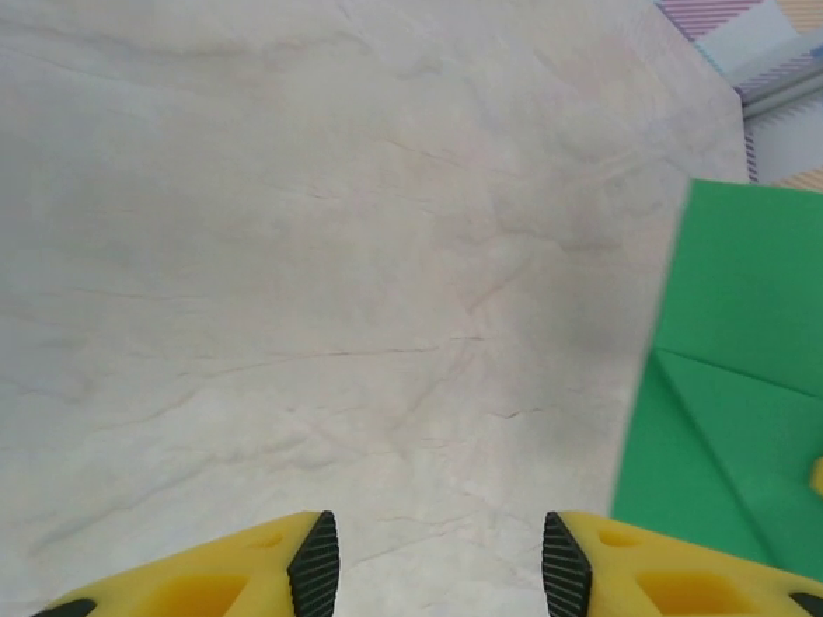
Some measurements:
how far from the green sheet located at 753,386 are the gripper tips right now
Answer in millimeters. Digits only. 224
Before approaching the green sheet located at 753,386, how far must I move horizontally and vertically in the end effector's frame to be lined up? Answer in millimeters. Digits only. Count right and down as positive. (151, 65)
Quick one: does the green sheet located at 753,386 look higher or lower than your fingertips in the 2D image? higher
